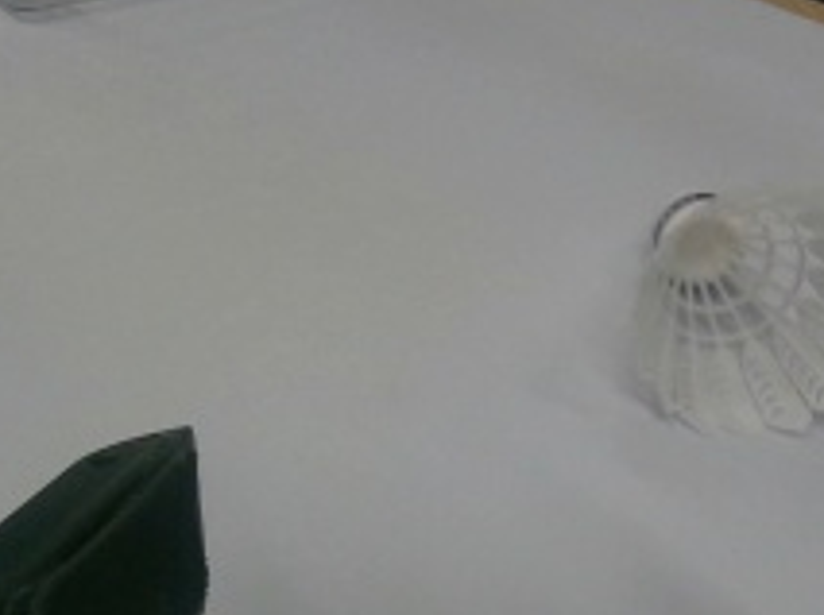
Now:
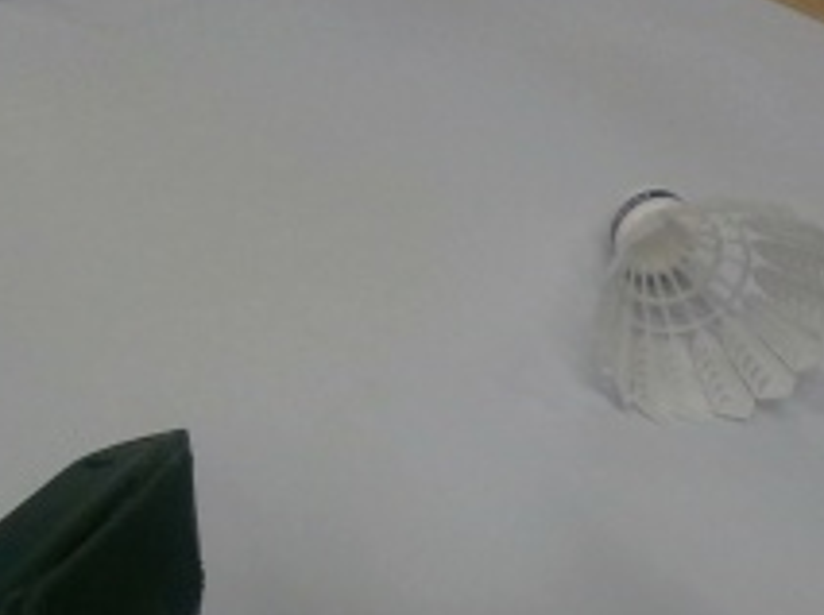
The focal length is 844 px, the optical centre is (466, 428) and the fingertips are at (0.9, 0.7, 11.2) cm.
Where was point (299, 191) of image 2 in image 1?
[330, 199]
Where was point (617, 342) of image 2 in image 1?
[658, 346]
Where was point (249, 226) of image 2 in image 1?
[276, 232]
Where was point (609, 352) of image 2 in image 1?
[649, 355]
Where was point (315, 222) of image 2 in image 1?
[344, 229]
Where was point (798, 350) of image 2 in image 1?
out of view
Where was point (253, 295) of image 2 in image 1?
[275, 299]
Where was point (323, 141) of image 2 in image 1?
[357, 152]
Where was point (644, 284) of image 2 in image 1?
[689, 292]
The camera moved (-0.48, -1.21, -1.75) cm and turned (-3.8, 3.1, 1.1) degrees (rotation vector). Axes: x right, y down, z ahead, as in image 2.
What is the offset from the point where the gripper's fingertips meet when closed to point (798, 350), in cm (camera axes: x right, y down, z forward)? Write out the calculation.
Match in image 1: out of view, so can't triangulate
Estimated depth ~ 23.0 cm
Right of the camera = (x - centre x) * depth / focal length = (798 - 466) * 23.0 / 844 = 9.0 cm
Down from the camera = (y - centre y) * depth / focal length = (350 - 428) * 23.0 / 844 = -2.1 cm
From the fingertips = (right, down, depth) - fingertips = (9.0, -2.1, 23.0) - (0.9, 0.7, 11.2) = (8.1, -2.8, 11.8) cm
Between the fingers? no
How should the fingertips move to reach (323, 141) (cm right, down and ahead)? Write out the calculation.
Match in image 1: (357, 152)
Lens distortion: small
Corrected for the turn = (357, 152) rotated by (3.8, -3.1, -1.1) degrees = (301, 88)
Shift in y = 88 - 141 = -53 px
Pixels from centre = 88 - 428 = -340 px
Depth = (focal length * move down - pixels from centre * move ahead) / shift = (844 * (-1.21) - (-340) * (-1.75)) / (-53) = (-1021.24 - 595) / (-53) = -1616.24 / (-53) = 30.5 cm
Right of the camera = (x - centre x) * depth / focal length = (323 - 466) * 30.5 / 844 = -5.2 cm
Down from the camera = (y - centre y) * depth / focal length = (141 - 428) * 30.5 / 844 = -10.4 cm
From the fingertips = (right, down, depth) - fingertips = (-5.2, -10.4, 30.5) - (0.9, 0.7, 11.2) = (-6.1, -11.1, 19.3) cm
Between the fingers? no
